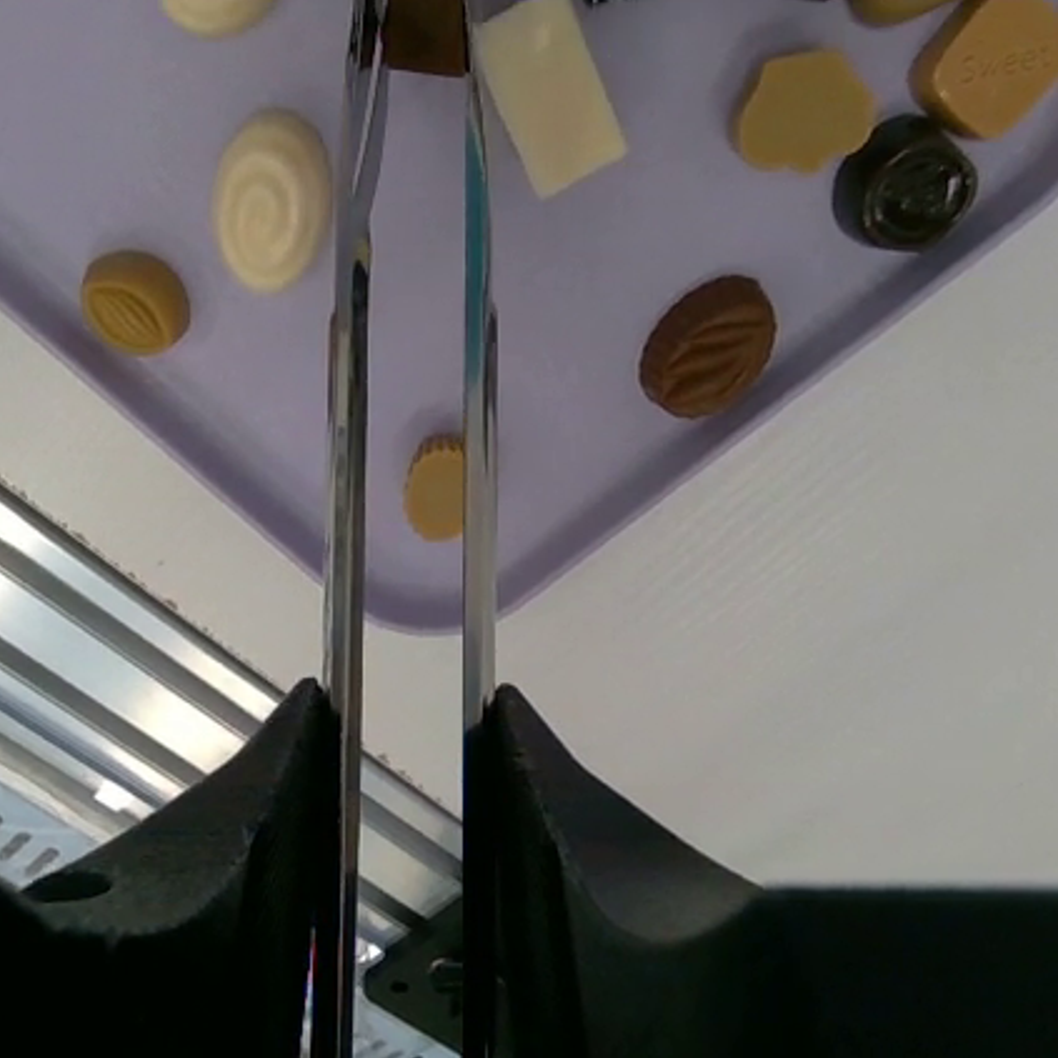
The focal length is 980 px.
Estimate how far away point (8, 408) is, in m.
0.254
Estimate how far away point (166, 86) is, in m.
0.211
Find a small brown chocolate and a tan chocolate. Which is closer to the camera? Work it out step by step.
Small brown chocolate: pixel (709, 346), depth ≈ 22.8 cm
Tan chocolate: pixel (809, 113), depth ≈ 20.0 cm
Compare the depths: 20.0 < 22.8
Answer: tan chocolate
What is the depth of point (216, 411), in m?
0.252
